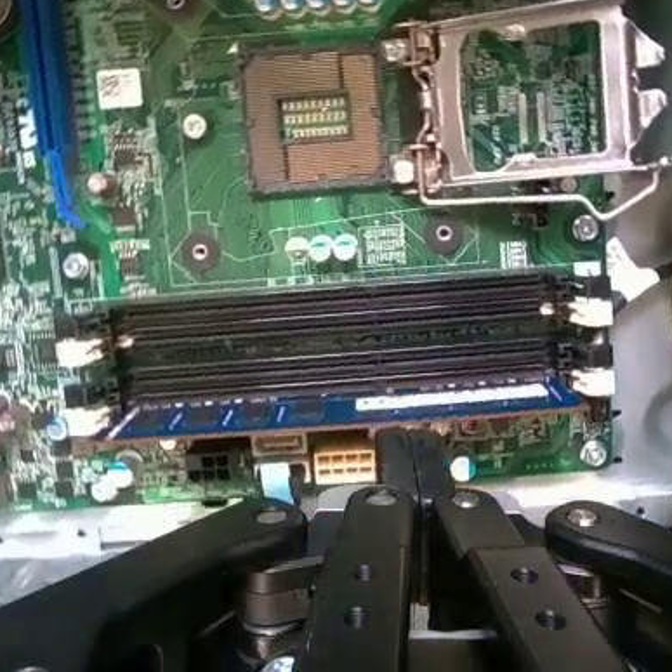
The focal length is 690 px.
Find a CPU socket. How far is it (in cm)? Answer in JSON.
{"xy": [309, 118], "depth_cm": 20.5}
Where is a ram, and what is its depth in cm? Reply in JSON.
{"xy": [349, 405], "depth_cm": 19.8}
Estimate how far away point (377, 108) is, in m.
0.203
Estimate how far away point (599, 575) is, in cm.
10.3
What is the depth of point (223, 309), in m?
0.207
